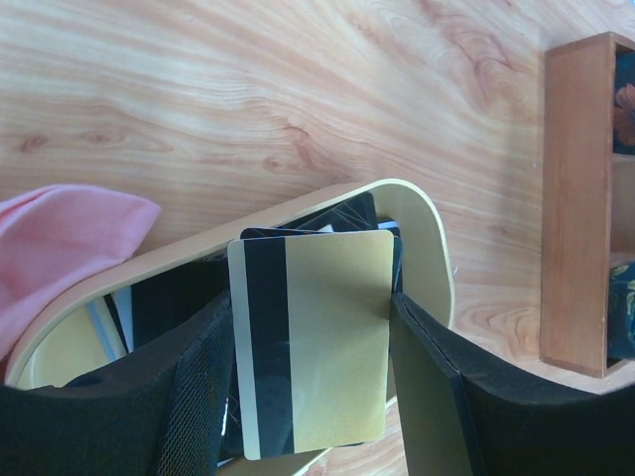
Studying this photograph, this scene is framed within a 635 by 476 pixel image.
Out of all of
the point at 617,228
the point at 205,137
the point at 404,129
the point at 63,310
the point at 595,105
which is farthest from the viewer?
the point at 617,228

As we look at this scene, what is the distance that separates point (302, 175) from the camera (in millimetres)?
215

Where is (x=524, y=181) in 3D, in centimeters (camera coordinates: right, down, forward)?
(16.2, -4.4, 33.5)

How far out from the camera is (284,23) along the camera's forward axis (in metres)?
0.20

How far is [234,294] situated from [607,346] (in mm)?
324

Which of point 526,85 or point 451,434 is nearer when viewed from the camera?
point 451,434

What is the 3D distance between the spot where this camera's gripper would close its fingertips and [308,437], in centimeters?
5.4

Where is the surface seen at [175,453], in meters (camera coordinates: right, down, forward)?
(-0.026, 0.040, 0.079)

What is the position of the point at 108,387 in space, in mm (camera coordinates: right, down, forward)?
(-32, 23, 66)

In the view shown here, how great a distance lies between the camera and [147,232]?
162mm

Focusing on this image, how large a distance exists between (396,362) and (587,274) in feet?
0.88

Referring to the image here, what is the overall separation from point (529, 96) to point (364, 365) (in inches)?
11.02

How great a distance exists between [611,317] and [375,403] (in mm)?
264

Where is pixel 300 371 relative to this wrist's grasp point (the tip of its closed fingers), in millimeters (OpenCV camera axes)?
(-6, 27, 0)

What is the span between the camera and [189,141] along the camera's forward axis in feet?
0.59

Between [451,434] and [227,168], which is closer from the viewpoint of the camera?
[451,434]

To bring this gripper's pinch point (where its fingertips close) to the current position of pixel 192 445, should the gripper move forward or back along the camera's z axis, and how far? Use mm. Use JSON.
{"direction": "back", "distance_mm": 60}

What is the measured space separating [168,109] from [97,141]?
3.1 centimetres

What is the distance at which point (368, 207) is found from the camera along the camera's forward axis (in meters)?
0.21

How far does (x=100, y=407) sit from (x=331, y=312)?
9.9cm

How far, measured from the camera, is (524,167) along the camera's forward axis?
33.4 cm

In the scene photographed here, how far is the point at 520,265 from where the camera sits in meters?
0.34

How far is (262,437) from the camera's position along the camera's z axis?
0.15m

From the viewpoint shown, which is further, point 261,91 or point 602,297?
point 602,297

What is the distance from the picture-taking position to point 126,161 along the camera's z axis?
16.7cm

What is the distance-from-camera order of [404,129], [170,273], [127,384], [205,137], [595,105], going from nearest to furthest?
[127,384] < [170,273] < [205,137] < [404,129] < [595,105]

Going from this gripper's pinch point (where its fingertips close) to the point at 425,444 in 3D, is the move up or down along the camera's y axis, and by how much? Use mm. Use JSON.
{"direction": "down", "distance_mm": 28}
